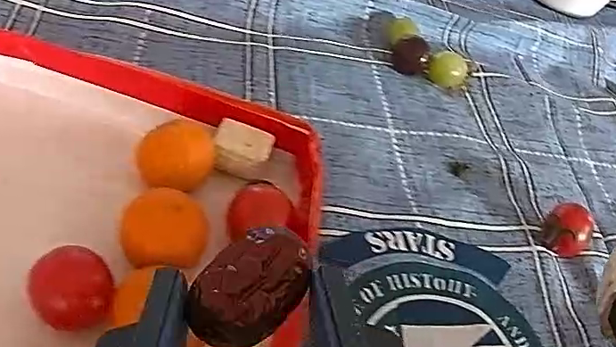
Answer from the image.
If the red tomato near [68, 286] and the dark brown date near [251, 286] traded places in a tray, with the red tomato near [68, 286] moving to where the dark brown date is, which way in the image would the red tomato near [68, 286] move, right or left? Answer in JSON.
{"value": "right"}

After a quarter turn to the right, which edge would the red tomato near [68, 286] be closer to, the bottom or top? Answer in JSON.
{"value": "top"}

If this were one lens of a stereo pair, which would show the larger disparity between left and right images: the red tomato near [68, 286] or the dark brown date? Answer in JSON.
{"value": "the dark brown date"}

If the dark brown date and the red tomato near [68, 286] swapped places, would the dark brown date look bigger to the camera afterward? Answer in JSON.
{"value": "no"}

